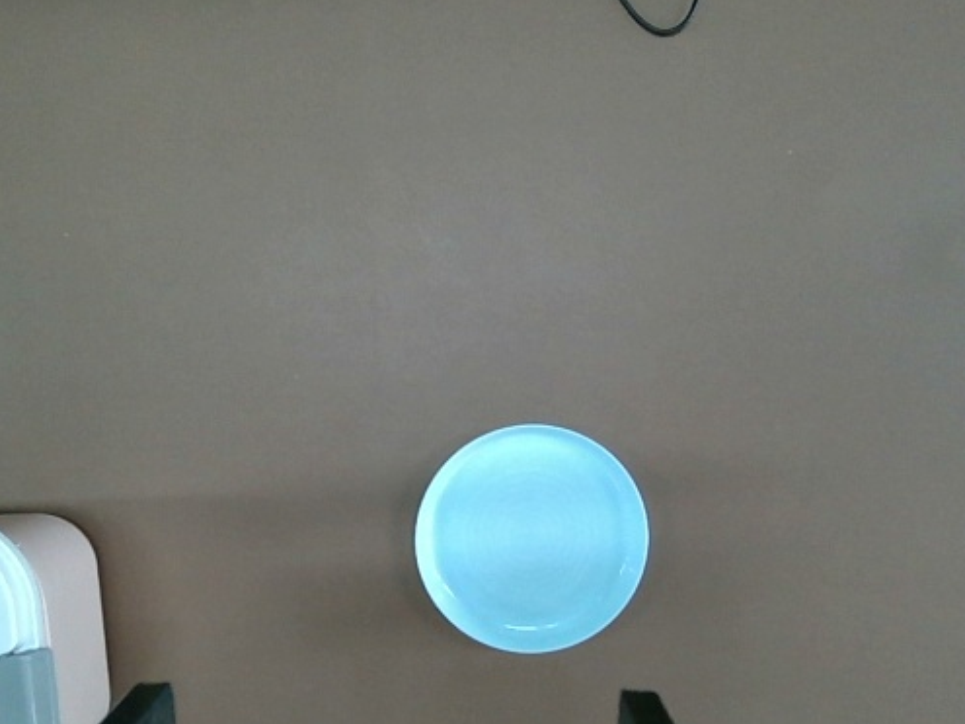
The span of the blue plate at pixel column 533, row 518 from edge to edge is 184 millimetres.
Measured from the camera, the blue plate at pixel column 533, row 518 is 607 millimetres away.
